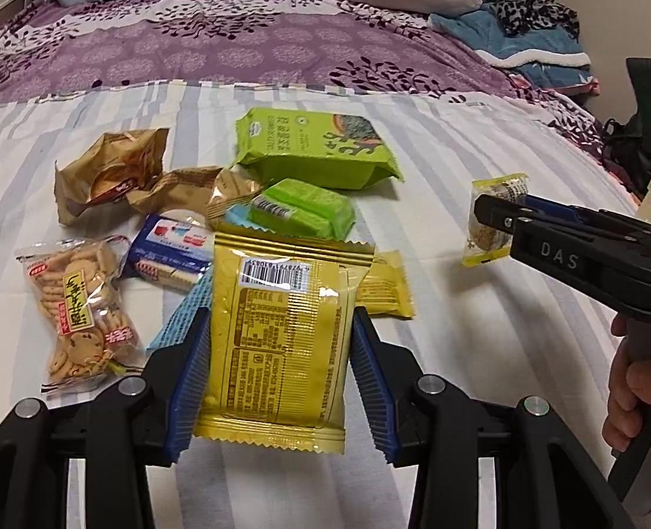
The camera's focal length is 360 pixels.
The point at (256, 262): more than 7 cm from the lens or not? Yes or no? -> yes
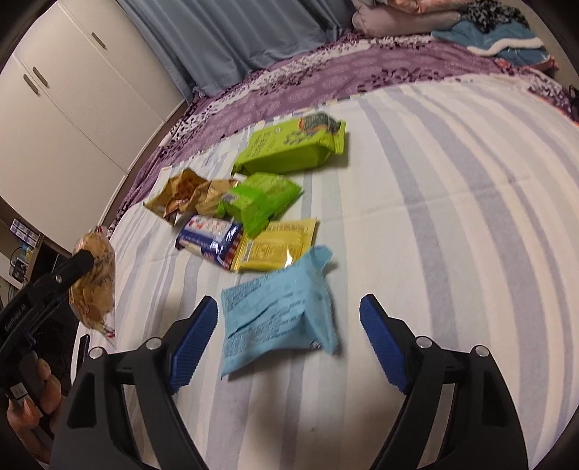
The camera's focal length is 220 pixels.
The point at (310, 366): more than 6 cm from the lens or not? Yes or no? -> yes
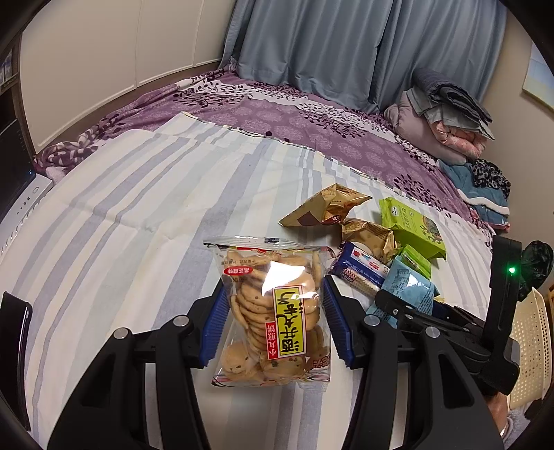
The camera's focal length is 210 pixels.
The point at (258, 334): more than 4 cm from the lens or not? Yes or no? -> yes
